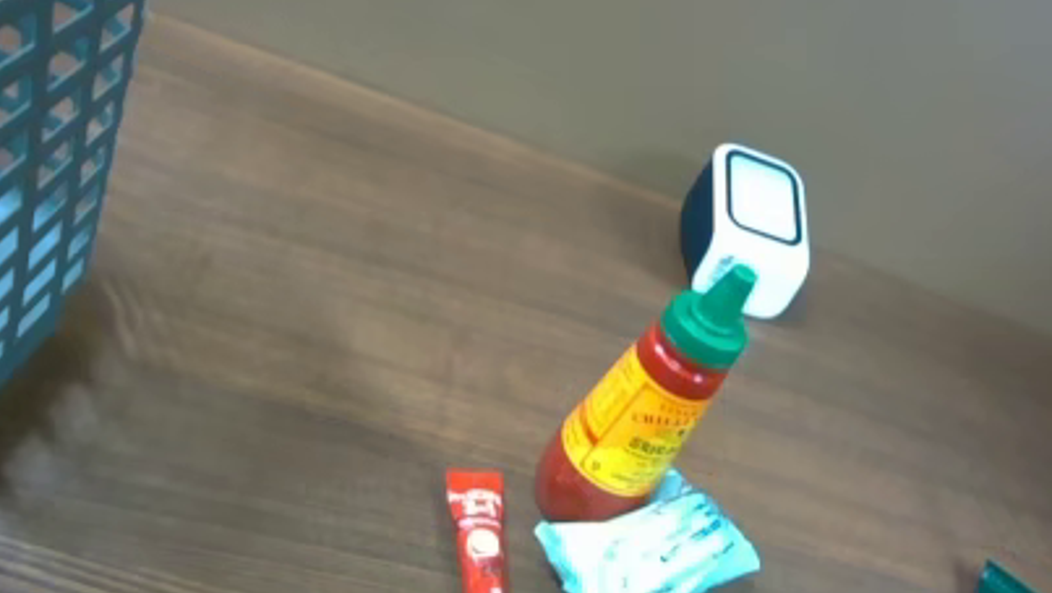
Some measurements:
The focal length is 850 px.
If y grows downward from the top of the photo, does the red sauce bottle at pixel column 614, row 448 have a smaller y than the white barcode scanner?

no

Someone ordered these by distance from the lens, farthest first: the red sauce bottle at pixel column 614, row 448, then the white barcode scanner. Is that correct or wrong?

wrong

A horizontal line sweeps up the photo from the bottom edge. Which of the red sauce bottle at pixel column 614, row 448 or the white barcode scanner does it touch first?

the red sauce bottle

